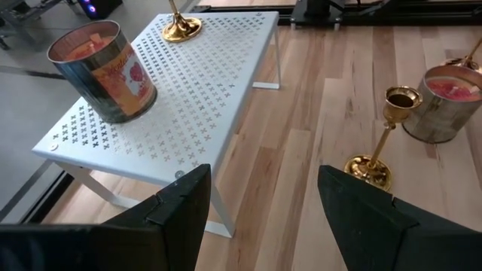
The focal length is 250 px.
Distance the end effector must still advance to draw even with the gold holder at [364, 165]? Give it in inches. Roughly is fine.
About 9 in.
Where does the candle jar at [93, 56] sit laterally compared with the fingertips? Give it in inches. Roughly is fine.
6 in left.
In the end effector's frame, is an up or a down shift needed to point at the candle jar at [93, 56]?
Up.
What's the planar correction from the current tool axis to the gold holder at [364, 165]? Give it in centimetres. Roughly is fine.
17 cm right, then 11 cm down.
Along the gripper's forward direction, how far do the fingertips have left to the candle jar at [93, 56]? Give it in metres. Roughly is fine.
About 0.14 m.
